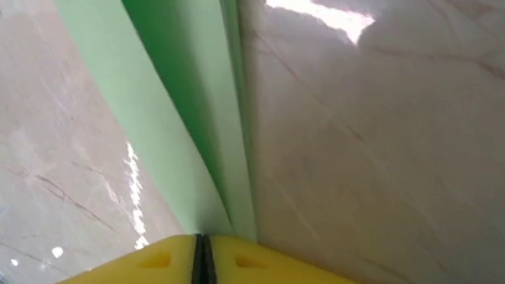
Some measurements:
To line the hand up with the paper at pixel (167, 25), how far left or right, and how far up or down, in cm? About 0.6 cm to the left and 4.8 cm up.
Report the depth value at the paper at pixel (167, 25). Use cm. About 7.1 cm.
